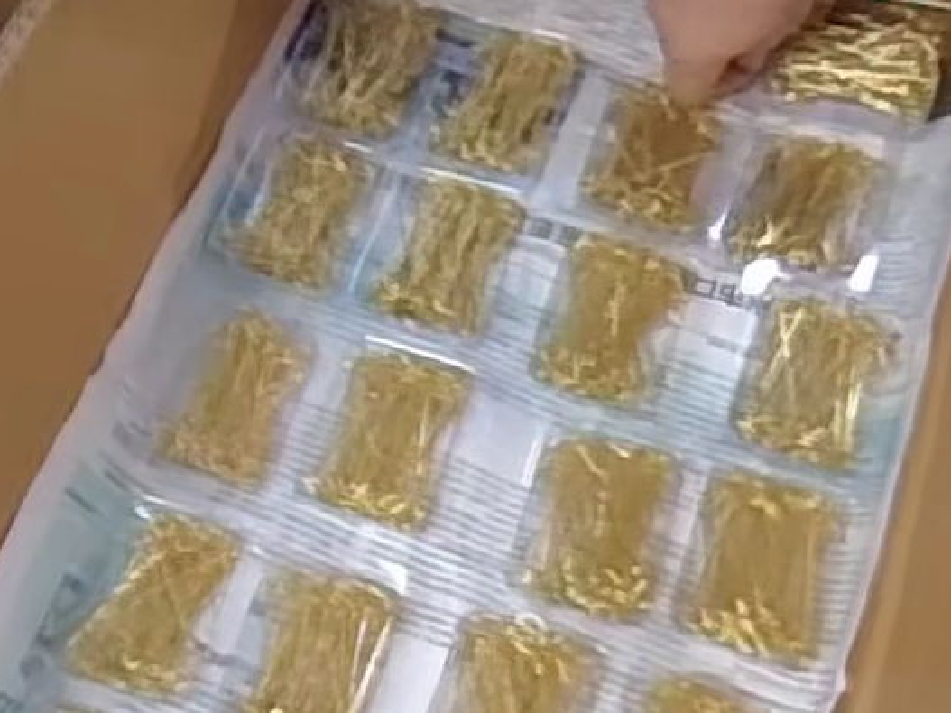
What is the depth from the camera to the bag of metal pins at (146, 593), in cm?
50.0
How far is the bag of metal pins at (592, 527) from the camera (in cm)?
51.1
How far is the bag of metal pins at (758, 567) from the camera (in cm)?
50.4
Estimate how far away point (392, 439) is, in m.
0.518
